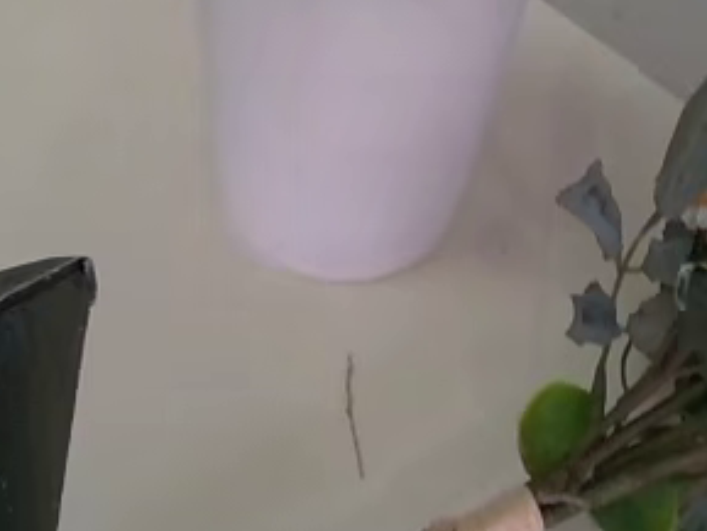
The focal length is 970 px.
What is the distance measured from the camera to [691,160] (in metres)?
0.245

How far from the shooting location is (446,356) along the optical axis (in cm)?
28.1

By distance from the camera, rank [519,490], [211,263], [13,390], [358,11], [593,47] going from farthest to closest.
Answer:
[593,47] → [211,263] → [519,490] → [358,11] → [13,390]

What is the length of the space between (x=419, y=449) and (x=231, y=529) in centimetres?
5.4

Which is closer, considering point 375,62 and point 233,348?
point 375,62

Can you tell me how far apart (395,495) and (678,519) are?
0.229 ft

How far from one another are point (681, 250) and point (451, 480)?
0.276 feet

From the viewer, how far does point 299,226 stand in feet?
0.868

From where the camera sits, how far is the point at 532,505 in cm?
23.4

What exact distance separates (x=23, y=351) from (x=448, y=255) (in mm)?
224

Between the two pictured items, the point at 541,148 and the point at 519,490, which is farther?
the point at 541,148

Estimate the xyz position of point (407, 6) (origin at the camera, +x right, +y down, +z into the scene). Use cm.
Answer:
(1.1, -5.3, 19.6)

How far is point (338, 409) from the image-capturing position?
0.882 ft

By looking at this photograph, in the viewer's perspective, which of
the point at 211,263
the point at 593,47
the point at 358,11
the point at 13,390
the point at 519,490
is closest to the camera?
the point at 13,390

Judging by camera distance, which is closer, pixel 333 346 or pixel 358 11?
pixel 358 11

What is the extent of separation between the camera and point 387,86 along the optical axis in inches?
8.32

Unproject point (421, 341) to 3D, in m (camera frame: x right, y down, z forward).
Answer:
(0.020, 0.021, 0.282)

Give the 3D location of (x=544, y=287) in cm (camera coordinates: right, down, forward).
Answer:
(5.7, 0.6, 29.6)

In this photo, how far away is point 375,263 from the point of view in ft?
0.915

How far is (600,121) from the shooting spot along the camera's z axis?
328 millimetres

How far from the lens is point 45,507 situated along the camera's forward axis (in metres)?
0.086

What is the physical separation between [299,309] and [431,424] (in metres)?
0.050

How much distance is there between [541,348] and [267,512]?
92 millimetres
